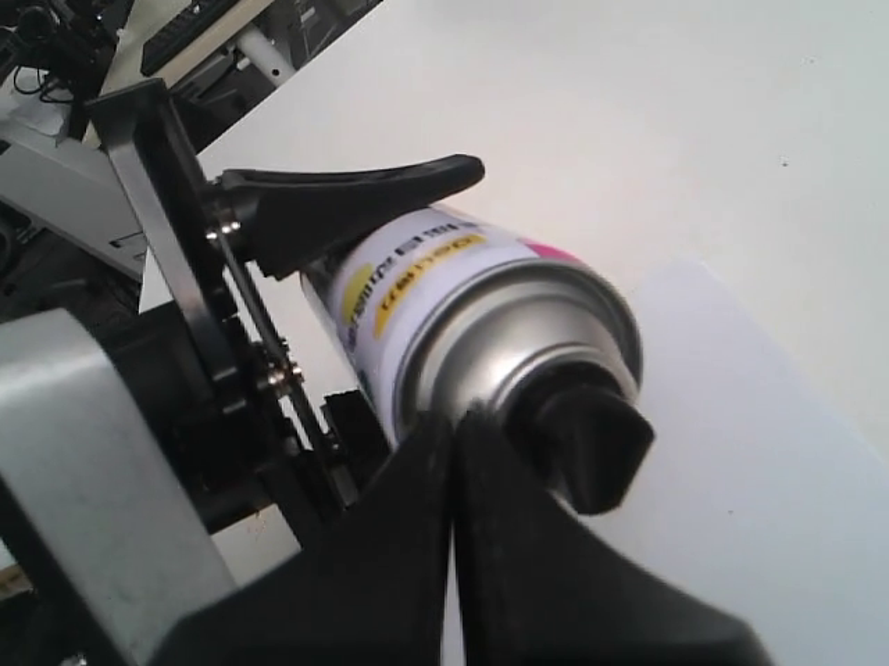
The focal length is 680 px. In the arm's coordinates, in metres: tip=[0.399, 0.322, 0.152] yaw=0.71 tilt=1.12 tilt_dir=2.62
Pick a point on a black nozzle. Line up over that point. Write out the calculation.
Black nozzle: pixel (591, 434)
Where the gripper would land: (724, 664)
Gap right in the image ≈ 0.024 m, after correcting for the viewing angle (in raw pixels, the point is left of the landing spot)
Gap up in the image ≈ 0.008 m
Image right, in the arm's axes = (cos(yaw), sin(yaw)) = (cos(0.71), sin(0.71)) = (0.758, 0.652)
Image up, in the arm's axes = (-sin(yaw), cos(yaw)) = (-0.652, 0.758)
Move = gap right * image right + gap up * image up = 0.024 * (0.758, 0.652) + 0.008 * (-0.652, 0.758) = (0.013, 0.022) m
New position = tip + move = (0.399, 0.322) + (0.013, 0.022) = (0.412, 0.344) m
Distance to move = sqrt(0.013^2 + 0.022^2) = 0.026 m
Lined up to begin with (within 0.02 m)? 0.026 >= 0.02, so no
